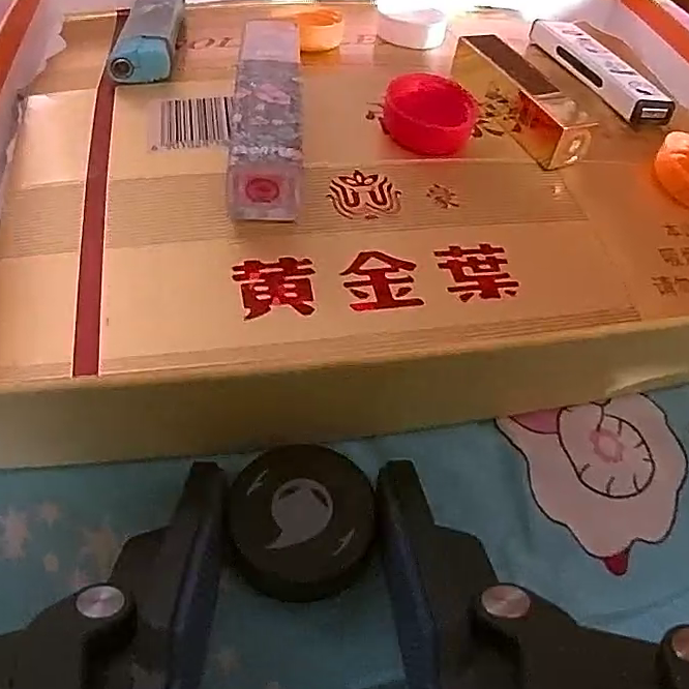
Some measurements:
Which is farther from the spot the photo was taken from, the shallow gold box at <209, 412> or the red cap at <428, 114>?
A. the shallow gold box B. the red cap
B.
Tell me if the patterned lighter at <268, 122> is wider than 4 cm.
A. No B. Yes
A.
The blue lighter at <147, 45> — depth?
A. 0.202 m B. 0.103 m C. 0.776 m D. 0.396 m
A.
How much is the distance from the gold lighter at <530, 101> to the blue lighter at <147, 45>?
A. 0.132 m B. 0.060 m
A.
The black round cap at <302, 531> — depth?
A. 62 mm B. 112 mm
B.
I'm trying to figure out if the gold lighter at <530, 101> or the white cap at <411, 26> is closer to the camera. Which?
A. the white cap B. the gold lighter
B.
